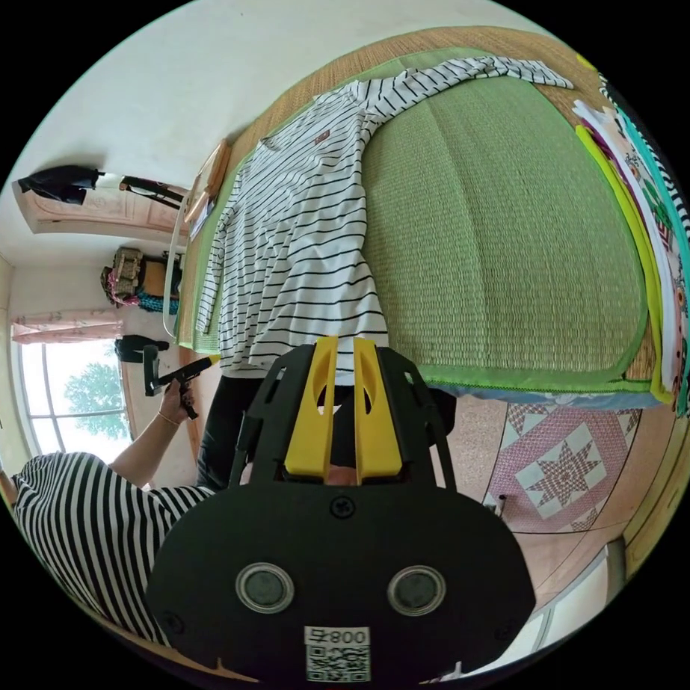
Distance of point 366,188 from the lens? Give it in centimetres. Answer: ~40.0 centimetres
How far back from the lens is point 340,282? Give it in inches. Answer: ~16.3 inches
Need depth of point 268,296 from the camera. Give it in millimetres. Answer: ~542 millimetres
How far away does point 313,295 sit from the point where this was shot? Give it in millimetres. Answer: ~456 millimetres
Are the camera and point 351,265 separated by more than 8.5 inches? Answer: Yep
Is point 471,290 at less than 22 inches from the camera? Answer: Yep
